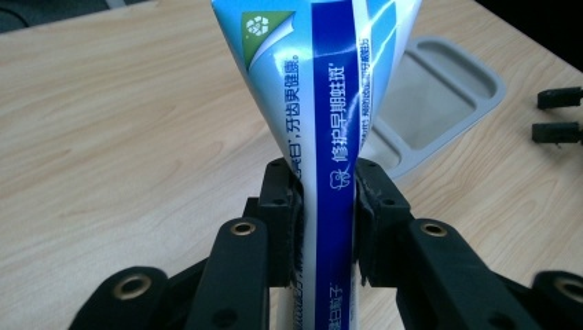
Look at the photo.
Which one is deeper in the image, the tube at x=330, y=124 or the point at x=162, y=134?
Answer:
point at x=162, y=134
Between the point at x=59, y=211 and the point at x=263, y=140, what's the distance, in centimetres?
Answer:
17.7
